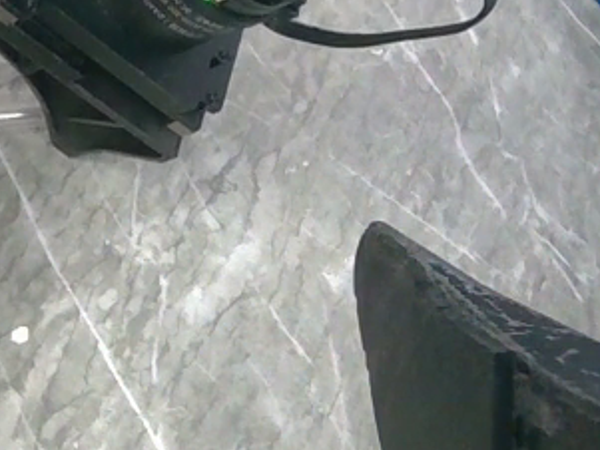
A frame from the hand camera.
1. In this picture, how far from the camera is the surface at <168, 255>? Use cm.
About 38.0 cm.
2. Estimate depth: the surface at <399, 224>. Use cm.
I'd say 43.4 cm.
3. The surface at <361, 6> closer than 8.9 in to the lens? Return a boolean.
False
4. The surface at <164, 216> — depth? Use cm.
Roughly 38.6 cm from the viewpoint.
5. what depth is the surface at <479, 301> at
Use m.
About 0.111 m from the camera.
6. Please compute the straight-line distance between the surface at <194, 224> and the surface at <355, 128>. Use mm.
It comes to 105 mm.
